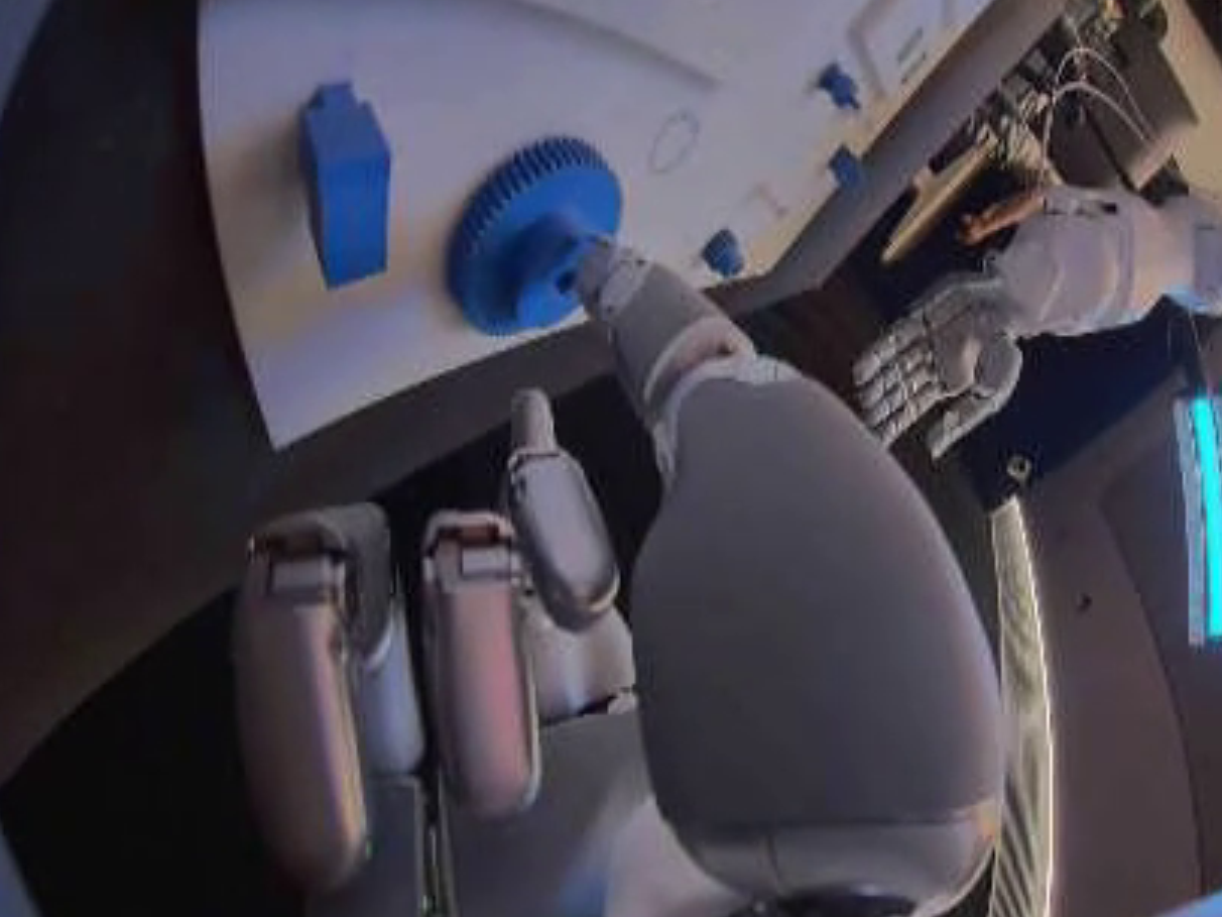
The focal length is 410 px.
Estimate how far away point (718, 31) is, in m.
0.106
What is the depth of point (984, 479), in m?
2.495
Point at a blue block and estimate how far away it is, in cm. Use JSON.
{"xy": [340, 140], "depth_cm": 4.8}
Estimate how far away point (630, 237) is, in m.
0.180
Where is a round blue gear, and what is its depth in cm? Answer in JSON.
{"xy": [518, 246], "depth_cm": 11.3}
